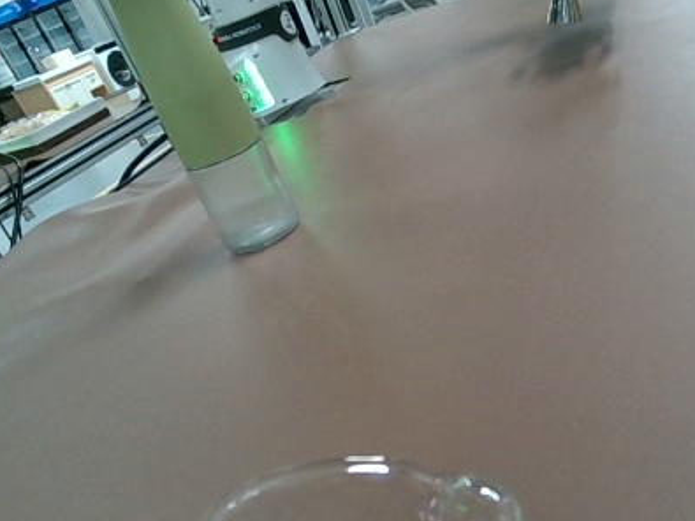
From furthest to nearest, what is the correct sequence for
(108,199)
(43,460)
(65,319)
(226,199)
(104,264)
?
(108,199)
(104,264)
(65,319)
(226,199)
(43,460)

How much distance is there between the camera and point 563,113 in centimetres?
63.0

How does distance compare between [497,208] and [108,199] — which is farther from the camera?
[108,199]

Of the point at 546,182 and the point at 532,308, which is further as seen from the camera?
the point at 546,182

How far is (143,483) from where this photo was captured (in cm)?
36.8

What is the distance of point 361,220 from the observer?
581mm

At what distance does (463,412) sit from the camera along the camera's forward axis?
0.314 m

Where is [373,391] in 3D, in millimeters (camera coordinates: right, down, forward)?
(14, 69, 357)

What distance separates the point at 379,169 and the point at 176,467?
0.392 meters

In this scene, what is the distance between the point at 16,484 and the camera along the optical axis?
416 mm

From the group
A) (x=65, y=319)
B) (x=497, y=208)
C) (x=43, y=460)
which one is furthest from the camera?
(x=65, y=319)

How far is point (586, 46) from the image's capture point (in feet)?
2.659

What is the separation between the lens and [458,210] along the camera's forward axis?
0.525 metres

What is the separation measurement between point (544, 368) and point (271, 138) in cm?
73.7

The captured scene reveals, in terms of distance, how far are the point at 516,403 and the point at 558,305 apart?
78 millimetres

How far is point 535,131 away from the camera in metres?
0.618

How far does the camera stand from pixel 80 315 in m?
0.634

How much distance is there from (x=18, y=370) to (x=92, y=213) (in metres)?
0.419

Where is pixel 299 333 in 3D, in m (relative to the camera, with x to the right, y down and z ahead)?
(-0.030, 0.048, 0.446)

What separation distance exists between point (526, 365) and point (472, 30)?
968 mm

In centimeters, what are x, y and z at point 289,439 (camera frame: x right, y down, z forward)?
(-2.9, 9.2, 35.1)

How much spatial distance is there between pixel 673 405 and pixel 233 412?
24.0 centimetres

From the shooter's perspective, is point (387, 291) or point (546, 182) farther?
point (546, 182)
